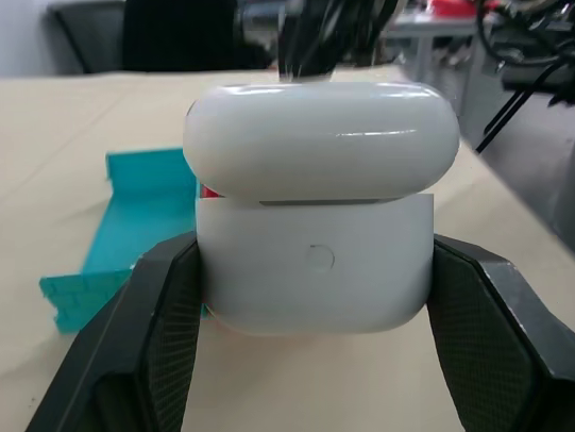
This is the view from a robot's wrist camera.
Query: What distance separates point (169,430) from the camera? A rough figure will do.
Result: Approximately 3 inches
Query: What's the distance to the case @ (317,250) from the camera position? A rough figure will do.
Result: Approximately 3 inches
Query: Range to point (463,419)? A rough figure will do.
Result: Approximately 3 inches
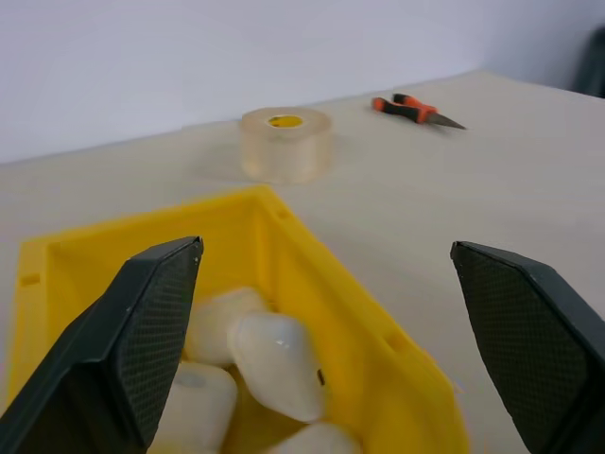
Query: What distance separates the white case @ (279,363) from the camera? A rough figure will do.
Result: Approximately 7 inches
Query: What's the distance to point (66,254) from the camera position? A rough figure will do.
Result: Approximately 7 inches
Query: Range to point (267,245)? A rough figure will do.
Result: Approximately 9 inches
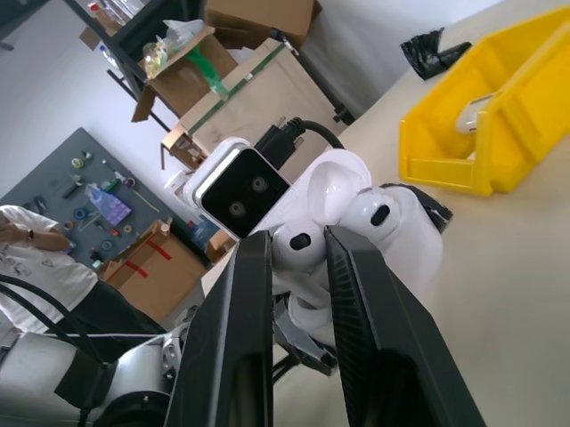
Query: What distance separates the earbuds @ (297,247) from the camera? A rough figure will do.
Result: Approximately 4 inches
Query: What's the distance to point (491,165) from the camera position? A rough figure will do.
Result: Approximately 12 inches
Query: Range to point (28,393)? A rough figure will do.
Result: Approximately 10 inches
